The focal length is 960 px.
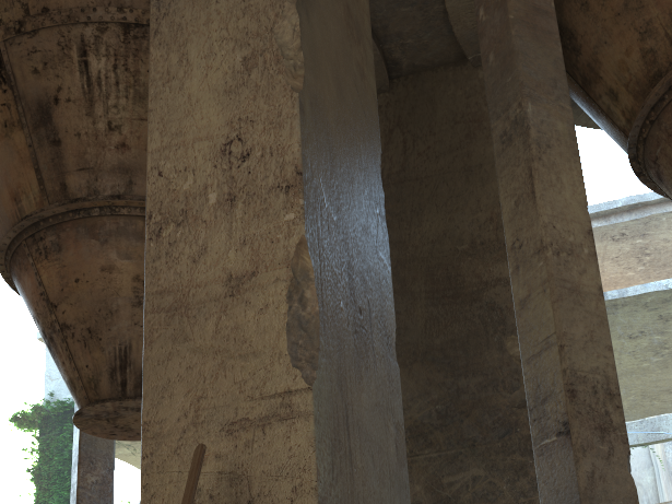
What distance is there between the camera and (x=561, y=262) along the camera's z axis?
4.58m

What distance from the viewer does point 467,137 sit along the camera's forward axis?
764 cm

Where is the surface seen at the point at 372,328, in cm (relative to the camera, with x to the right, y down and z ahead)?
(15, 31, 392)

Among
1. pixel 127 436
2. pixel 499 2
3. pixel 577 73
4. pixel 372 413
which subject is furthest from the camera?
pixel 127 436

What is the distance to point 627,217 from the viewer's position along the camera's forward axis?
148 feet

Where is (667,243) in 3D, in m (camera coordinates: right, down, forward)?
(15.89, -0.43, 46.09)

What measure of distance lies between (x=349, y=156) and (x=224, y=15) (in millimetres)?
735

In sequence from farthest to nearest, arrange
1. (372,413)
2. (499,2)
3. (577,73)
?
(577,73)
(499,2)
(372,413)

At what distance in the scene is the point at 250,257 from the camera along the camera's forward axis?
11.1 feet

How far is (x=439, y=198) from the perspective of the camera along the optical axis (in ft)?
24.5

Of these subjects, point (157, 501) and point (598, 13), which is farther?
point (598, 13)

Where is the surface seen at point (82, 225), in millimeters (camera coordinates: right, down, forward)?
(-1723, -164, 6746)

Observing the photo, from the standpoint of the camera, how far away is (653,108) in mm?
6060

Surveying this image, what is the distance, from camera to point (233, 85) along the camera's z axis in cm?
379

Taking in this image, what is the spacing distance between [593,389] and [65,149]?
13.5 feet

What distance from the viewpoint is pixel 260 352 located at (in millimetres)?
3200

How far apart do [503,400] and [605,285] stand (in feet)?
137

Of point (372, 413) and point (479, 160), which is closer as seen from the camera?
point (372, 413)

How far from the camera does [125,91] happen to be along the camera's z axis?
22.3 feet

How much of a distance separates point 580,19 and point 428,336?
91.9 inches

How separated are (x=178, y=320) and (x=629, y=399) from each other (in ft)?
149

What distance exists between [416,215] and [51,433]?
121 ft
